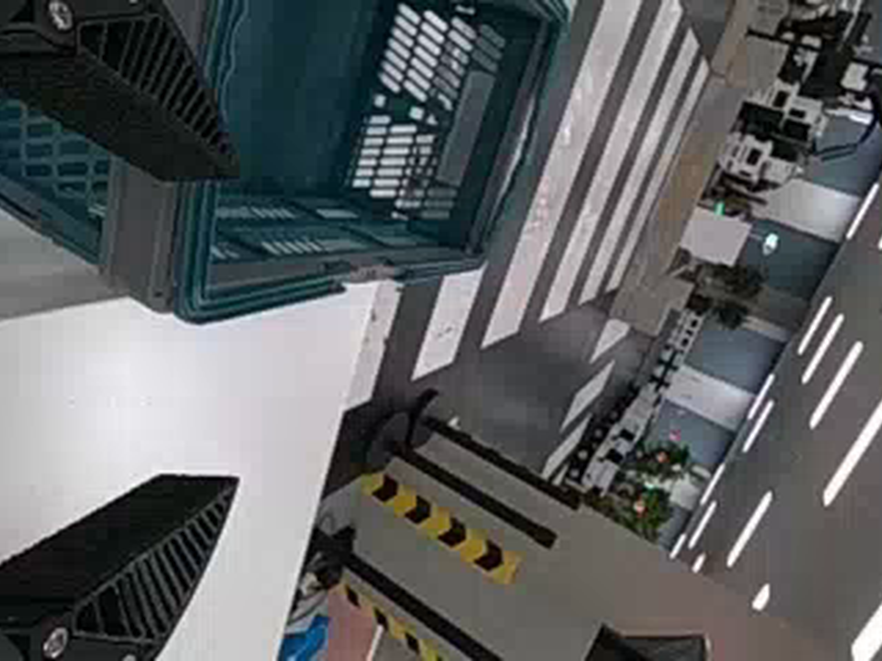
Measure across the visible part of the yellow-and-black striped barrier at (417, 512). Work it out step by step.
True span ≈ 79.5 cm
Edges: (364, 479), (513, 573)
Span in pixels = sqrt((513 - 364)^2 + (573 - 479)^2) = 176 px
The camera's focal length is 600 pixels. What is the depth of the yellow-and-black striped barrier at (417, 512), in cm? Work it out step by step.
Distance = focal length * true span / span in pixels = 600 * 79.5 / 176 = 271.0 cm
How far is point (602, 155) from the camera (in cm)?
378.8
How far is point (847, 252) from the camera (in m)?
11.370
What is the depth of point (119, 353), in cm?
41.9
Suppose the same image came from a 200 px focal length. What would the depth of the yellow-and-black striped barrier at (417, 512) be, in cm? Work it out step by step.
Distance = focal length * true span / span in pixels = 200 * 79.5 / 176 = 90.3 cm
